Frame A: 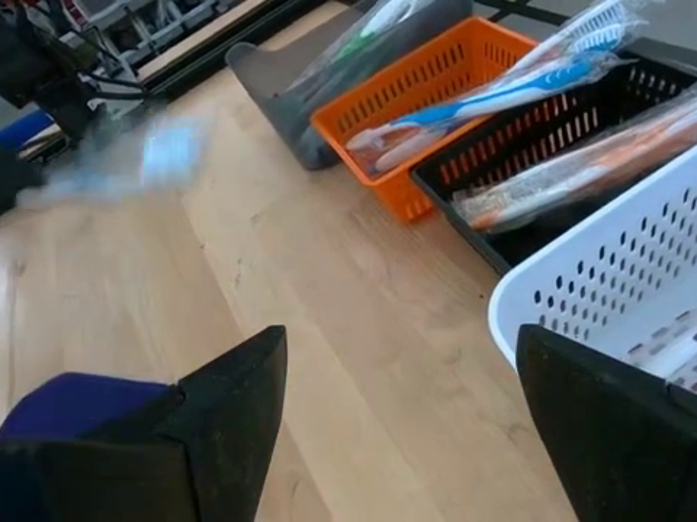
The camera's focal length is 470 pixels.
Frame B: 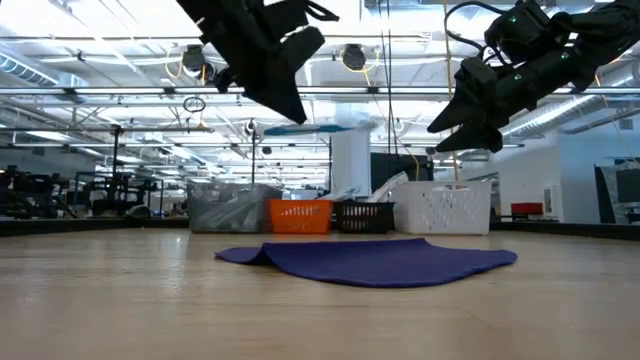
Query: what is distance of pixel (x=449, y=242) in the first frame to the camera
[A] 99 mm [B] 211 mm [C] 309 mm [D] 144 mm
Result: C
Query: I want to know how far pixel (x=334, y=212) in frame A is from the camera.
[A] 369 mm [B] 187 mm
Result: A
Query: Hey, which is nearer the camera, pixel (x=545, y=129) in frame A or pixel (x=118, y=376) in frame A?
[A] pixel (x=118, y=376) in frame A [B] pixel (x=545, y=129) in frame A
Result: B
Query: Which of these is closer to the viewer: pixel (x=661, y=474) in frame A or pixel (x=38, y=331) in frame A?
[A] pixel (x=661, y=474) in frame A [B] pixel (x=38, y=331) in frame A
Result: A
